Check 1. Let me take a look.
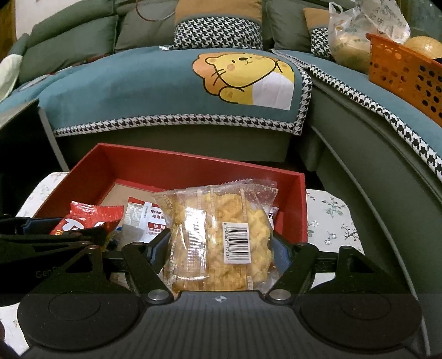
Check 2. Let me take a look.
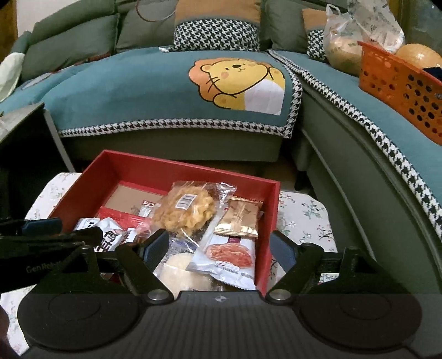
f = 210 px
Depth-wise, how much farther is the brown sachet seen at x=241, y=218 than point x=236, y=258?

44 mm

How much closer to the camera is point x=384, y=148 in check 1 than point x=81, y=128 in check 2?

217 mm

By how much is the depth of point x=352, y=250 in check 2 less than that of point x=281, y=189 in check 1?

157 mm

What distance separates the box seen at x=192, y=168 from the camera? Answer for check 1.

249 mm

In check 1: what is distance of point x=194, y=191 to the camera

135 mm

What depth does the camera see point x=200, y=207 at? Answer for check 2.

243 mm

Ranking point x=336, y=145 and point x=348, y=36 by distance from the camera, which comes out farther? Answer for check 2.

Point x=348, y=36

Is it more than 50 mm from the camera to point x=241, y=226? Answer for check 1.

Yep

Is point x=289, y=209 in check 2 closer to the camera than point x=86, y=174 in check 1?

Nope

